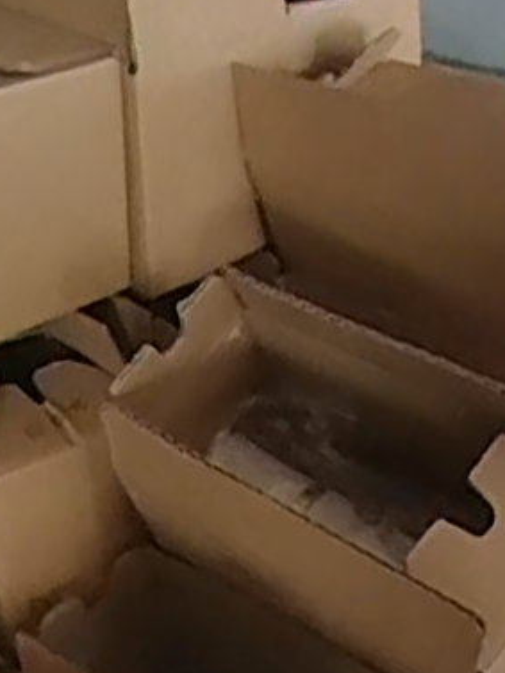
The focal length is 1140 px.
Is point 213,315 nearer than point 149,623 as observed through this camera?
Yes

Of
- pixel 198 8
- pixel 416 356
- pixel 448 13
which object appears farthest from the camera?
pixel 448 13

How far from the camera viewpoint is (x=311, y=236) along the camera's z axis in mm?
543

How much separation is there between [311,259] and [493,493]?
0.572ft

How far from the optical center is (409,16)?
575 mm

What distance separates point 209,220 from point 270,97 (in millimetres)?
82

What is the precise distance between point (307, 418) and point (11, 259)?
15.1 centimetres

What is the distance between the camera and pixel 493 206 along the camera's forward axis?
440 millimetres

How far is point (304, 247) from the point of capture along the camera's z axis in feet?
1.816

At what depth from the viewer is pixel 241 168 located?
549 millimetres

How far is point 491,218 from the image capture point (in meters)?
0.445

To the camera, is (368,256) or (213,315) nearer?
(213,315)

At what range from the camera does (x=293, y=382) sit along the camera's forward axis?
518mm

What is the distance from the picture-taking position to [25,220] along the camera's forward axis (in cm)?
47.8

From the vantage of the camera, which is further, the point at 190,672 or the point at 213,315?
the point at 190,672

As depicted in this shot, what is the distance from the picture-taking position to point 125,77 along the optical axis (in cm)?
48.1

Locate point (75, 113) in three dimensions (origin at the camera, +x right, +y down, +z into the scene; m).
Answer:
(-0.072, -0.091, 0.470)

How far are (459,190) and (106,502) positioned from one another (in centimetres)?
21.5

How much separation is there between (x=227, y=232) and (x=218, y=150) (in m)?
0.052

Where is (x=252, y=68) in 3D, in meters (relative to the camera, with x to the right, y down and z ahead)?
(0.000, -0.117, 0.504)

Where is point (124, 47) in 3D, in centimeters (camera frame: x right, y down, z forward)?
(-5.3, -12.0, 47.7)

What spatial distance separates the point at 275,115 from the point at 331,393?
0.126 m

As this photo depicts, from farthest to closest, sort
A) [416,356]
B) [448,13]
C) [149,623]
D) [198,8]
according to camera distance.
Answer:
[448,13]
[149,623]
[198,8]
[416,356]
